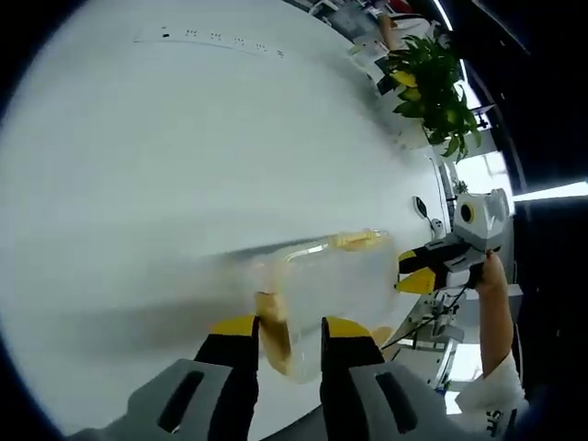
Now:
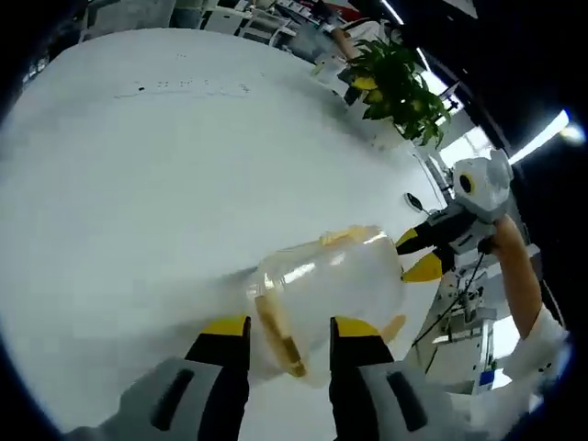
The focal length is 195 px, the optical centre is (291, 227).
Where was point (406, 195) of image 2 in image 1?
[415, 198]
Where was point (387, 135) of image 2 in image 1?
[412, 134]
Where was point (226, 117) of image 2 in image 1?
[255, 81]
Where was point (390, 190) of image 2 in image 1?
[402, 192]
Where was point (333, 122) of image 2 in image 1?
[361, 109]
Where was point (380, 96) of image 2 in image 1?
[418, 95]
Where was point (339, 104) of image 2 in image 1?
[371, 89]
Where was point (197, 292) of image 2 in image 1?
[198, 272]
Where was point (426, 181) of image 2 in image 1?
[436, 187]
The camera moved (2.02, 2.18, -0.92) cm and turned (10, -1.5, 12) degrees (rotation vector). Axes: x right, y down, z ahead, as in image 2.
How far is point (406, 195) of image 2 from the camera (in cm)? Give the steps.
Same point in image 1: (415, 198)
Lens distortion: too large to triangulate
Estimated depth ≈ 49.3 cm
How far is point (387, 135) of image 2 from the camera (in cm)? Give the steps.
Same point in image 1: (412, 134)
Lens distortion: too large to triangulate
Estimated depth ≈ 49.0 cm
